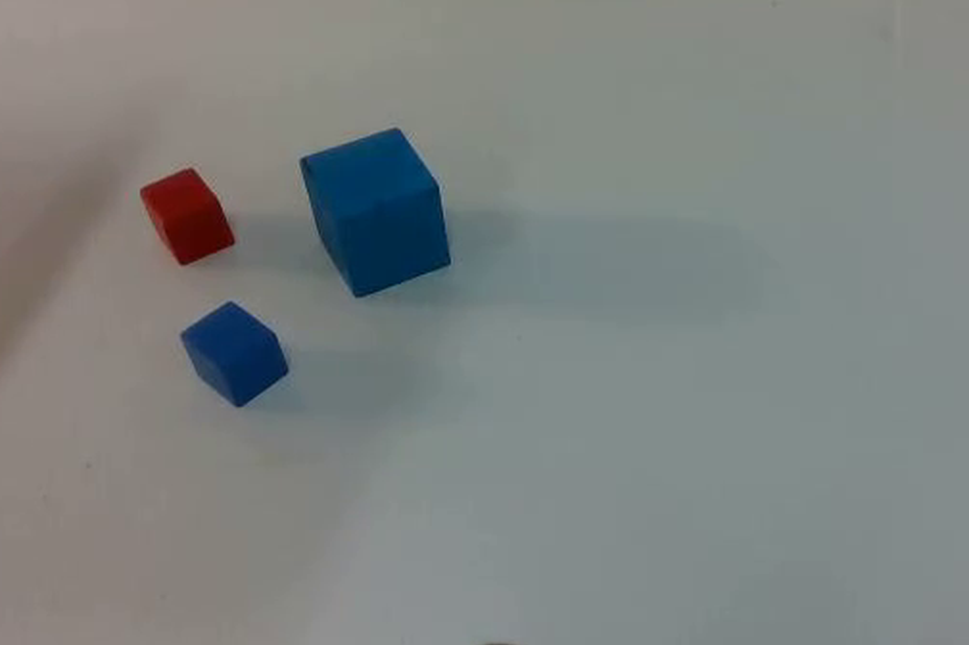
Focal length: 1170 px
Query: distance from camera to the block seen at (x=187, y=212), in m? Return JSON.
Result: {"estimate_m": 0.550}
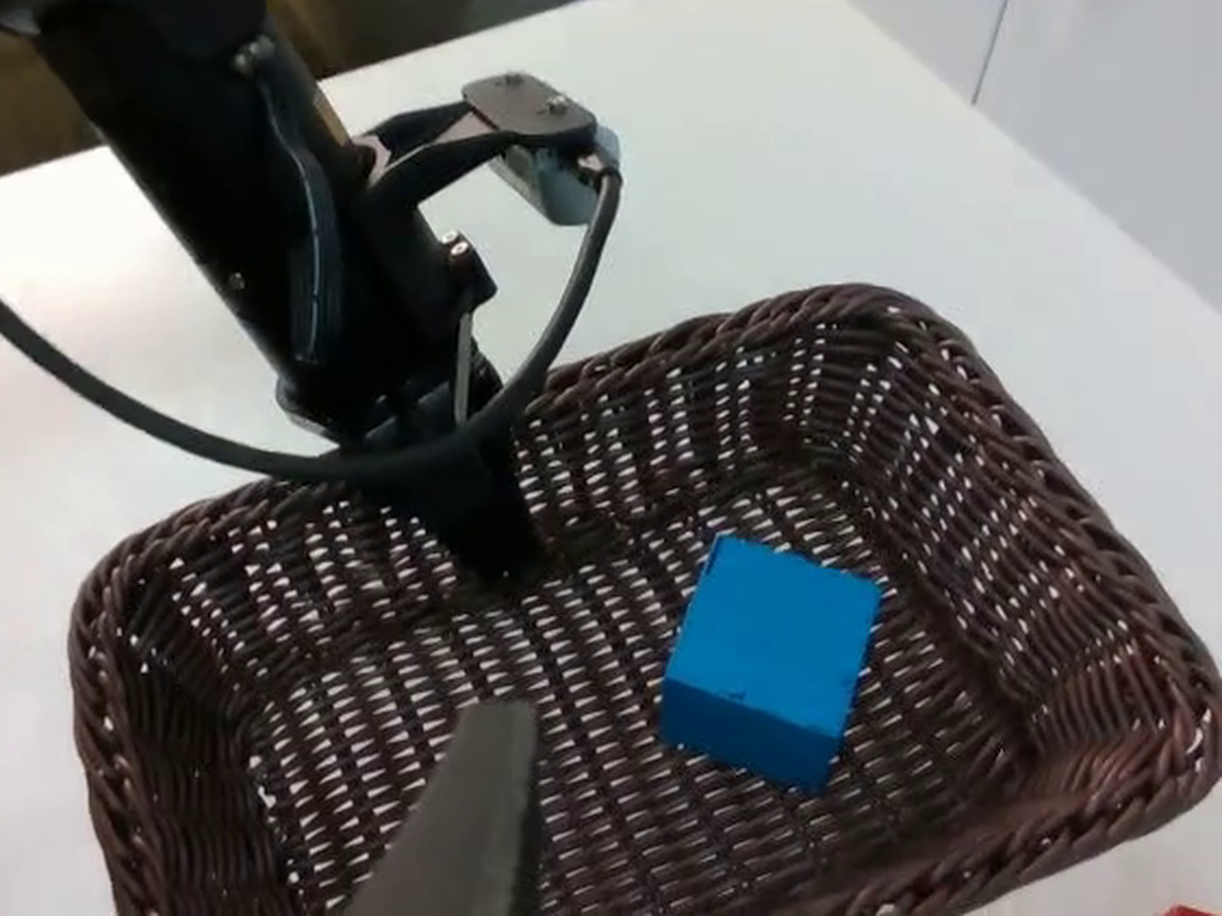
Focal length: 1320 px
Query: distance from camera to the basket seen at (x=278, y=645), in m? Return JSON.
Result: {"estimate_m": 0.531}
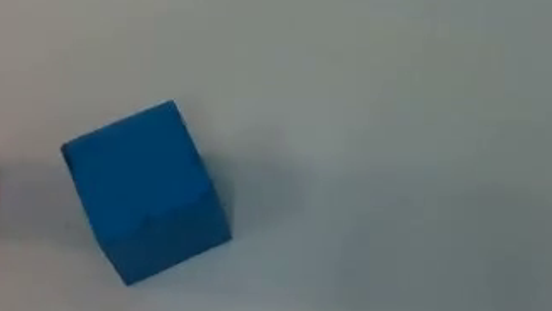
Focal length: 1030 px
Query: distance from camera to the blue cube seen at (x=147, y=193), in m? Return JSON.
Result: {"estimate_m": 0.415}
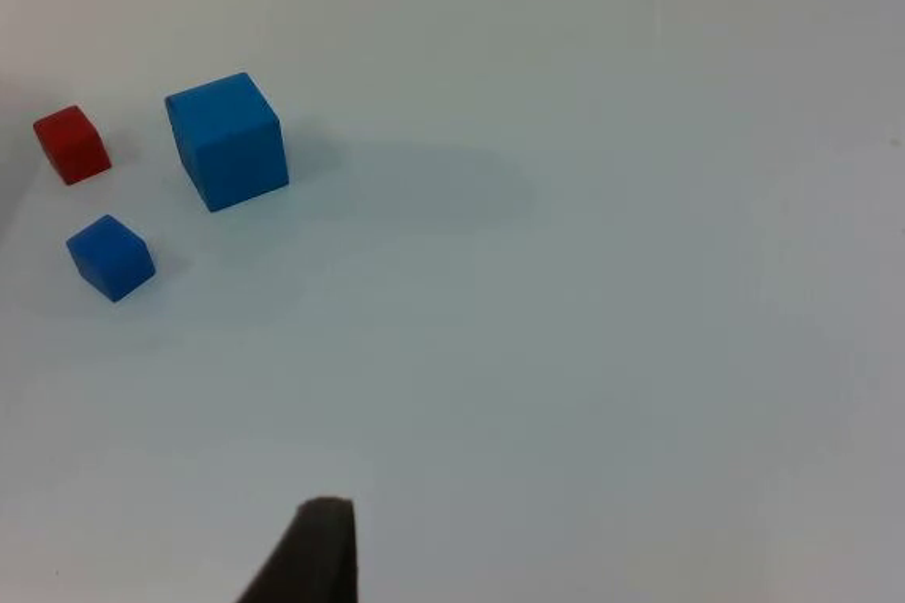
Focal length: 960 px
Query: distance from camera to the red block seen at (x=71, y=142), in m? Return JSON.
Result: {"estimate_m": 0.550}
